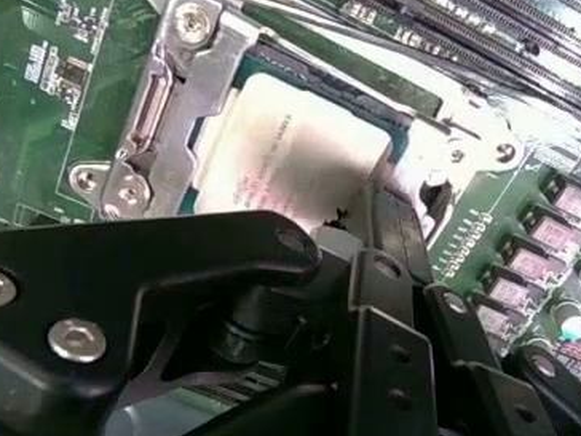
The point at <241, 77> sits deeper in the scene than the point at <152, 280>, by 6 centimeters.
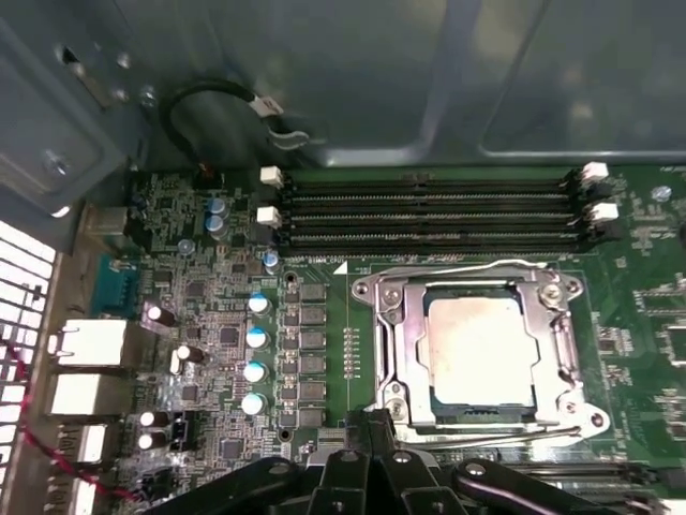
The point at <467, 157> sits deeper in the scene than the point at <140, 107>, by 4 centimeters.
